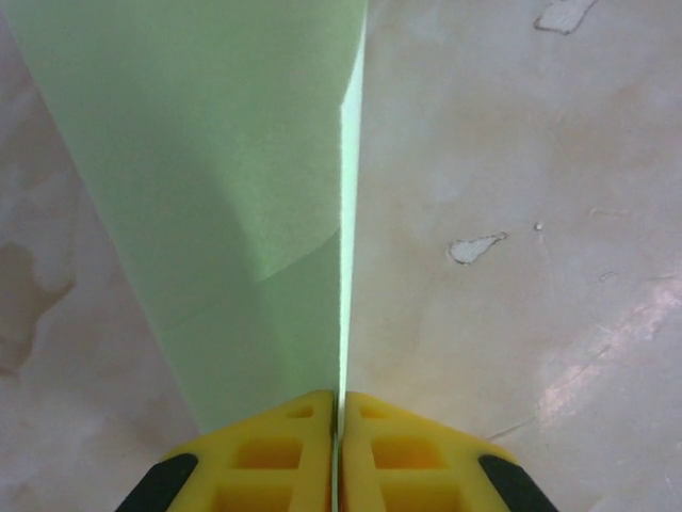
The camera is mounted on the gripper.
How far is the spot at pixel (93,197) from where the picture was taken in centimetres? Roughly 11.2 centimeters.
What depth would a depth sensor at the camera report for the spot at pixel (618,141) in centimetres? Roughly 8.6 centimeters.
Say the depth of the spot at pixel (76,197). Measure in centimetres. Roughly 11.3 centimeters.
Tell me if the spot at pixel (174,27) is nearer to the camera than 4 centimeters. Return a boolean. False
